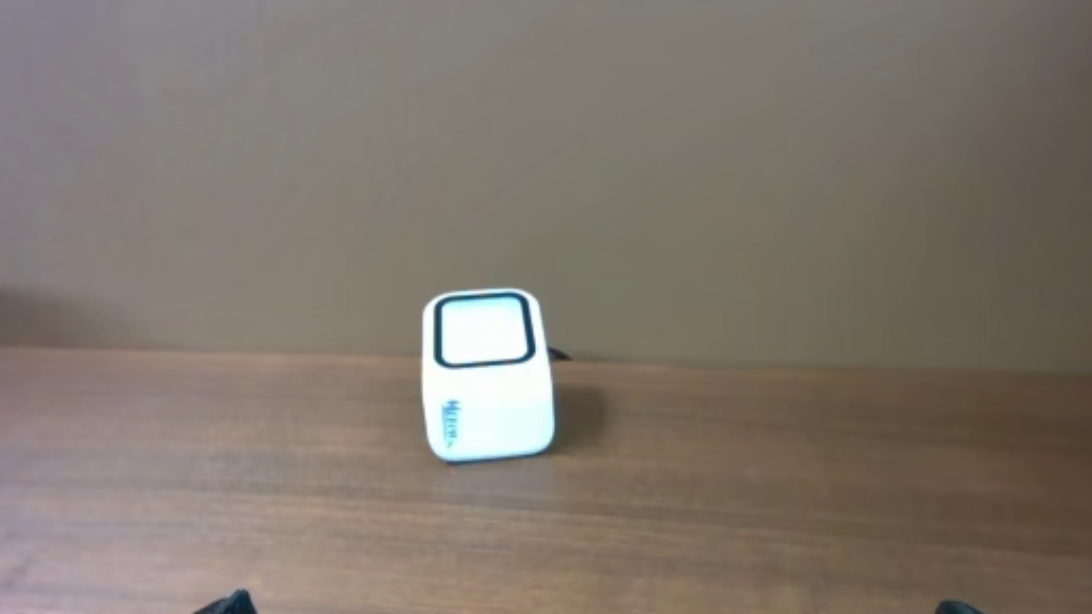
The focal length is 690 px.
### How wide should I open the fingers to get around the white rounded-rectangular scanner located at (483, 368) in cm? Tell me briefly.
roughly 8.7 cm

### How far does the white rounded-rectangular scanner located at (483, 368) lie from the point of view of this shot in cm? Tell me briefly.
Close to 48.3 cm.

